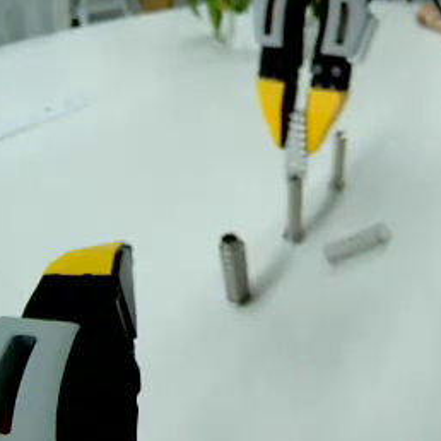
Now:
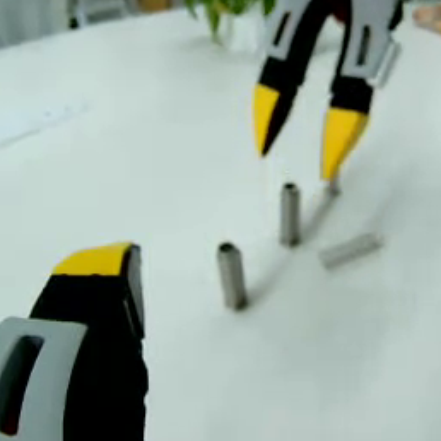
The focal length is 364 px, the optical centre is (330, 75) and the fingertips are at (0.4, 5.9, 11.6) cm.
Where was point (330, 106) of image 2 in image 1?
[311, 86]
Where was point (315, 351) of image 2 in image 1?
[319, 347]
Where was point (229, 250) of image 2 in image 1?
[232, 241]
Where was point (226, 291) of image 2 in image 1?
[229, 284]
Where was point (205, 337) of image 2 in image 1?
[207, 332]
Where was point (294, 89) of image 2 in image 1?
[295, 80]
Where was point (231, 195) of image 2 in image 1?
[233, 189]
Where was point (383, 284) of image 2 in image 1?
[388, 279]
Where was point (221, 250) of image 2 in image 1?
[224, 241]
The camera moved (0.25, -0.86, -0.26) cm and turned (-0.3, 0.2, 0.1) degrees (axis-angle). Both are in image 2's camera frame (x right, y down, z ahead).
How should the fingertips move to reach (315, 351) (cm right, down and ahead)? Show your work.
Match in image 1: (319, 347)
Lens distortion: too large to triangulate
Depth ≈ 17.7 cm
Right of the camera ≈ -0.9 cm
Down from the camera ≈ 17.0 cm
From the fingertips = (right, down, depth) - fingertips = (-0.9, 17.0, 17.7) - (0.4, 5.9, 11.6) = (-1.3, 11.1, 6.1) cm
If I closed now, would that point be between the fingertips? no
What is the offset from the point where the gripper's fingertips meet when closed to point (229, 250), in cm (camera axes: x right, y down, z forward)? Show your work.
Match in image 1: (232, 241)
Lens distortion: too large to triangulate
Depth ≈ 19.1 cm
Right of the camera ≈ -5.9 cm
Down from the camera ≈ 10.3 cm
From the fingertips = (right, down, depth) - fingertips = (-5.9, 10.3, 19.1) - (0.4, 5.9, 11.6) = (-6.3, 4.4, 7.5) cm
If I closed now, would that point be between the fingertips? no
